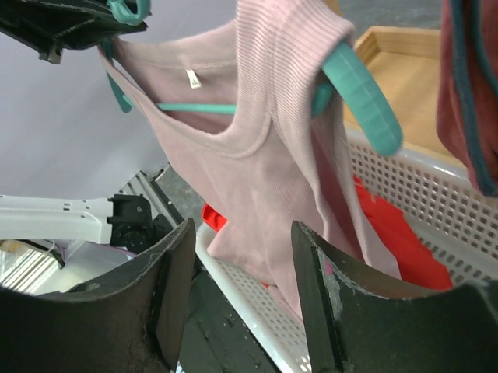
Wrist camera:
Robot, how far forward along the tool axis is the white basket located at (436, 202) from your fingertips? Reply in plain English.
Approximately 13 centimetres.
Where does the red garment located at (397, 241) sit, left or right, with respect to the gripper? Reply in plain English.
My answer: right.
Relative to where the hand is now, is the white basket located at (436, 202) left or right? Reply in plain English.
Should be right.
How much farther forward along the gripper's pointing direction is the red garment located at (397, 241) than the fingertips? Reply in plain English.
Something like 9 centimetres.
